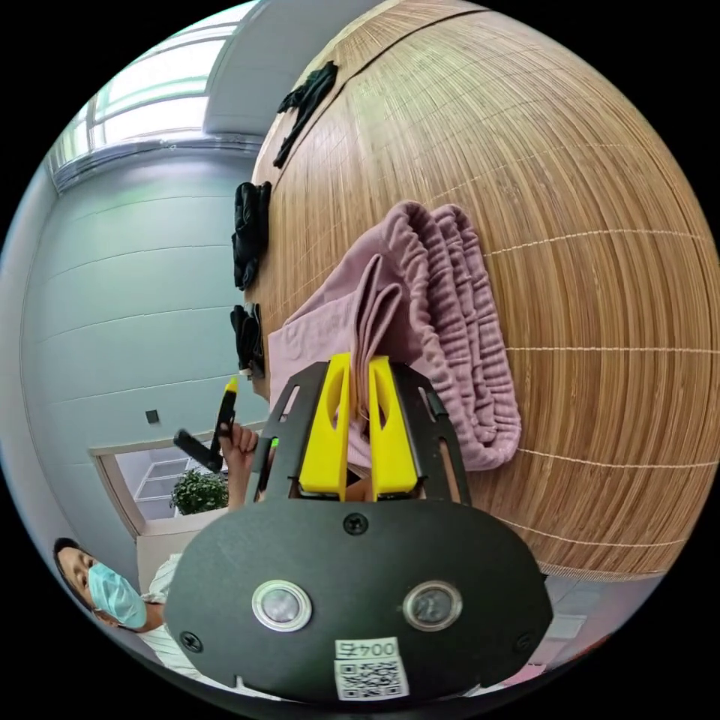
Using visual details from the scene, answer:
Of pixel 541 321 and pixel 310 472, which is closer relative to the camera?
pixel 310 472

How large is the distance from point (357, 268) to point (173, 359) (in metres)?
1.755

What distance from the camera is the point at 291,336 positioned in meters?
0.378

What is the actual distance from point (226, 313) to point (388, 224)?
5.795 feet

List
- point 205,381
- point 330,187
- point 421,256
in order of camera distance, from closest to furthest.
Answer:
1. point 421,256
2. point 330,187
3. point 205,381

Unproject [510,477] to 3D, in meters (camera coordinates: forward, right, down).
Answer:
(0.117, 0.110, 0.082)

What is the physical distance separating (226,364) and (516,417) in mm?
1804

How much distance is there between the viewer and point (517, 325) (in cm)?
11.0

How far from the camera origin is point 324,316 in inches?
10.83

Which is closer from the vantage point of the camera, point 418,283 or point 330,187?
point 418,283

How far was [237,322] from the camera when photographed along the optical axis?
0.750 m

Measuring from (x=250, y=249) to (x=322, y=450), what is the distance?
0.805 metres

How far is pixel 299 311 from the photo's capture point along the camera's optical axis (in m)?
0.353

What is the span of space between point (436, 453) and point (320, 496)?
4.2 centimetres

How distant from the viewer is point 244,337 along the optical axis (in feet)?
2.439

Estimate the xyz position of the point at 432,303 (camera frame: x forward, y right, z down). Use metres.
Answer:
(0.125, 0.046, -0.040)

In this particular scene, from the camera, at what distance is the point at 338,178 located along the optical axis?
0.242 metres

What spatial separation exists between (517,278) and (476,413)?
9.2 cm

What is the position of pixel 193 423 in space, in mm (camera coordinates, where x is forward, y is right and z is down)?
(1304, -1330, 456)

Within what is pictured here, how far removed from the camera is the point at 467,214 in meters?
0.120

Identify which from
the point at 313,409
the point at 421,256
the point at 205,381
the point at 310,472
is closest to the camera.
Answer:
the point at 310,472

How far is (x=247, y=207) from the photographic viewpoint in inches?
19.80

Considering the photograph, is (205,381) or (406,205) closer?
(406,205)
